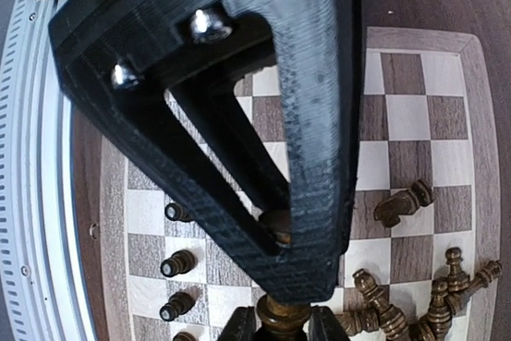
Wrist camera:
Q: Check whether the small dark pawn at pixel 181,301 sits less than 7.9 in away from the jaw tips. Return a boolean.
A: True
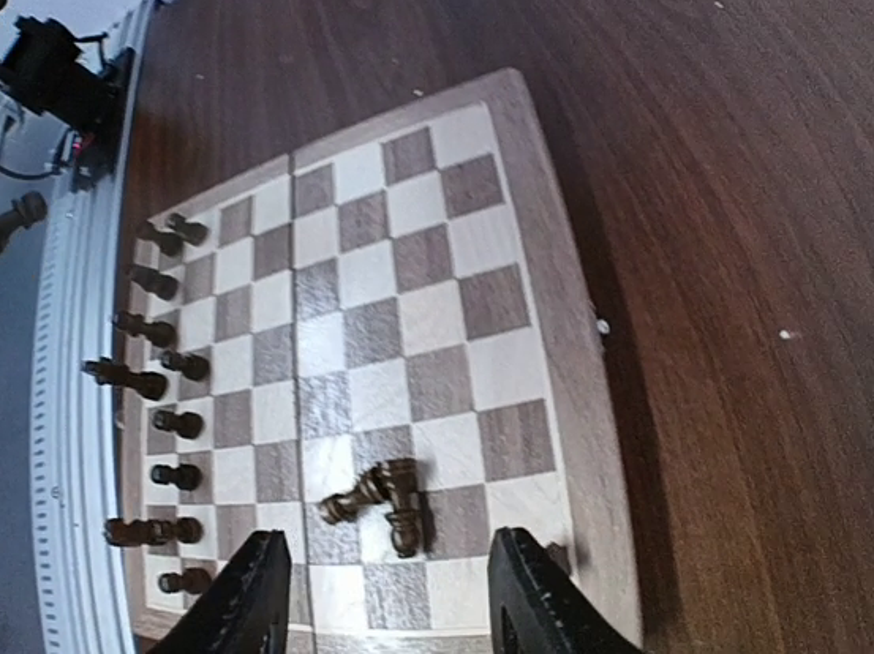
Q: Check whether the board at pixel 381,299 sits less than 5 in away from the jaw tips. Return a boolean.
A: False
